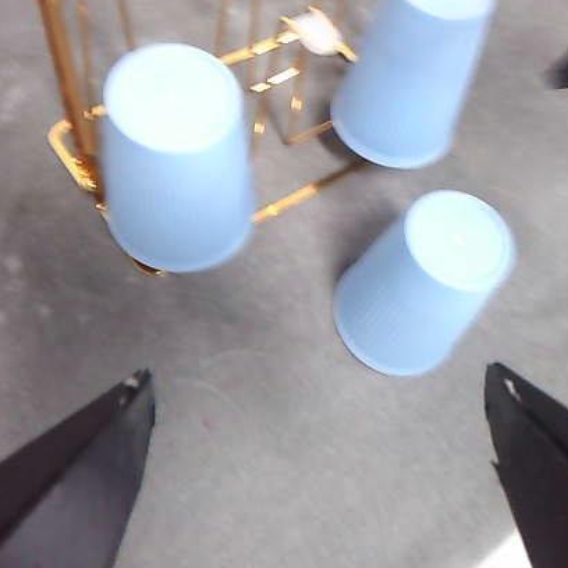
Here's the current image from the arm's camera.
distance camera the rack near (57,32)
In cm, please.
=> 28.1 cm.
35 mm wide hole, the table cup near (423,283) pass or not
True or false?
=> False.
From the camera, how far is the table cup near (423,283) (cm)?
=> 30.6 cm.
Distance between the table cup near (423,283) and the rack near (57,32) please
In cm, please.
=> 20.3 cm.
